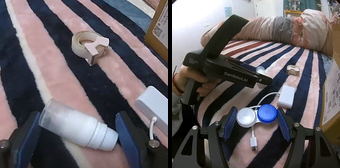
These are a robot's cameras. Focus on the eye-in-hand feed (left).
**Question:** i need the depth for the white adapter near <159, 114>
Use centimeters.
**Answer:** 13cm

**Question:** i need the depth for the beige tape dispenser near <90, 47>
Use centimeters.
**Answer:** 17cm

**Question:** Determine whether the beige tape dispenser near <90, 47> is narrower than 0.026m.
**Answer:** no

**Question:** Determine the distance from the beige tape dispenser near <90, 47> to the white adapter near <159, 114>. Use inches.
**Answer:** 4in

